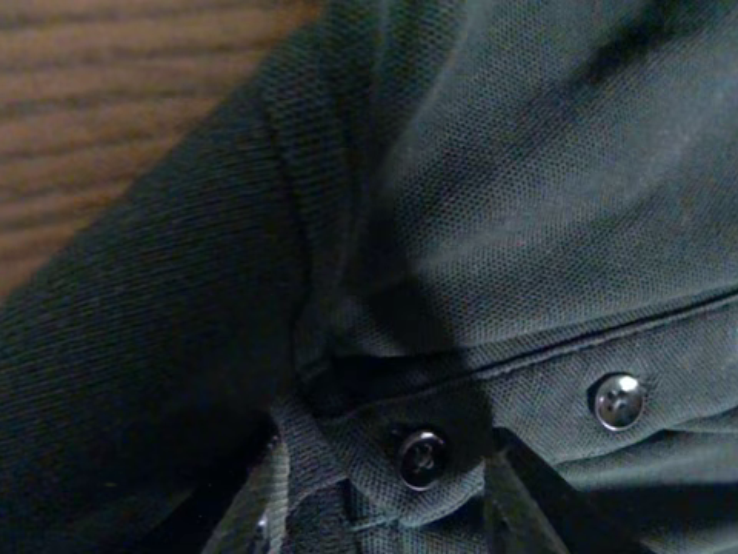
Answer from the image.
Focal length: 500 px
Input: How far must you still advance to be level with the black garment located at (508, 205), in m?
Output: The black garment located at (508, 205): 0.018 m.
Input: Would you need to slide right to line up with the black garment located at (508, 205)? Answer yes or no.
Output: Yes.
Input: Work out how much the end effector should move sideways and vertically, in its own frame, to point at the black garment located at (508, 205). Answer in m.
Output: It's 0.026 m to the right and 0.044 m up.
